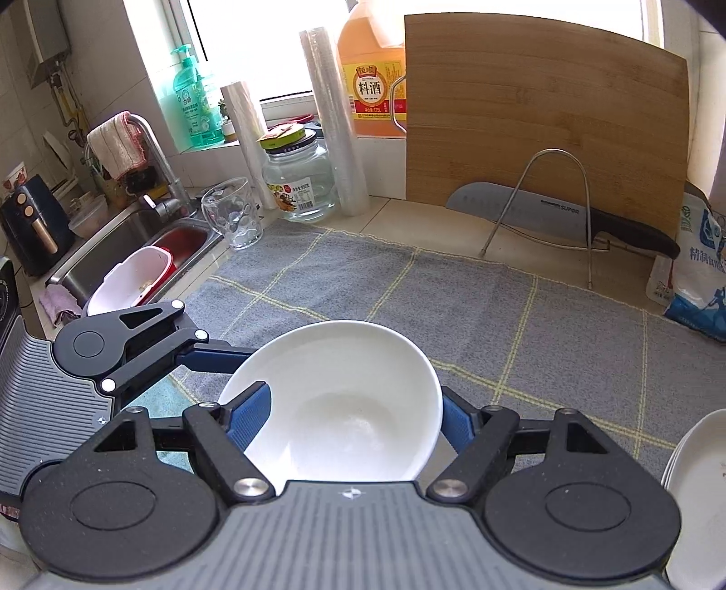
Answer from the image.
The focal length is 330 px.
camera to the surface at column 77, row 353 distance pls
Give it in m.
0.125 m.
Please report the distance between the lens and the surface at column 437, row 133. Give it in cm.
35.7 cm.
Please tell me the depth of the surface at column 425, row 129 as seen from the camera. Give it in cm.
36.2 cm.
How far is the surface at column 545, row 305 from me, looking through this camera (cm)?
32.7 cm.
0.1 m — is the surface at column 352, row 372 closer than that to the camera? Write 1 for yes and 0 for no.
0
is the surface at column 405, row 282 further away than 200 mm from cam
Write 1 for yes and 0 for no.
1
